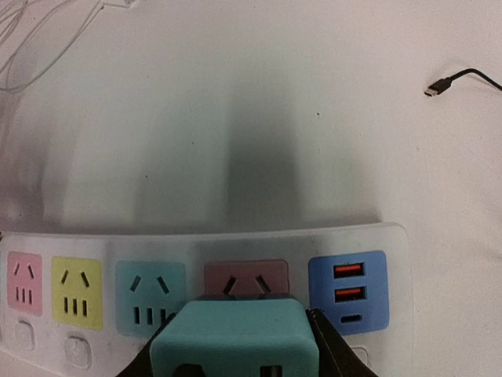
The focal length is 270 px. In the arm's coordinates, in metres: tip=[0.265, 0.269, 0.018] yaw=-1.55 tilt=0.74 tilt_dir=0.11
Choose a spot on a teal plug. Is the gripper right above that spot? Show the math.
Teal plug: pixel (235, 338)
Spot straight below the gripper: (243, 326)
Gap right in the image ≈ 0.001 m
Gap up in the image ≈ 0.005 m (measured parallel to the ground, though from here the point appears below the landing spot)
Image right, in the arm's axes = (cos(yaw), sin(yaw)) = (cos(-1.55), sin(-1.55)) = (0.021, -1.000)
Image up, in the arm's axes = (-sin(yaw), cos(yaw)) = (1.000, 0.021)
Move = gap right × image right + gap up × image up = 0.001 × (0.021, -1.000) + 0.005 × (1.000, 0.021) = (0.005, -0.001) m
New position = tip + move = (0.265, 0.269) + (0.005, -0.001) = (0.270, 0.268) m
Distance to move = √(0.005² + (-0.001)²) = 0.005 m
Lined up (within 0.02 m)? 0.005 < 0.02, so yes
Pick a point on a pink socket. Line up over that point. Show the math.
Pink socket: pixel (246, 276)
Spot straight below the gripper: (243, 326)
Gap right in the image ≈ 0.001 m
Gap up in the image ≈ 0.020 m
Image right, in the arm's axes = (cos(yaw), sin(yaw)) = (cos(-1.55), sin(-1.55)) = (0.021, -1.000)
Image up, in the arm's axes = (-sin(yaw), cos(yaw)) = (1.000, 0.021)
Move = gap right × image right + gap up × image up = 0.001 × (0.021, -1.000) + 0.020 × (1.000, 0.021) = (0.020, -0.001) m
New position = tip + move = (0.265, 0.269) + (0.020, -0.001) = (0.285, 0.268) m
Distance to move = √(0.020² + (-0.001)²) = 0.02002 m
Already lined up (within 0.02 m)? 0.02002 ≥ 0.02, so no
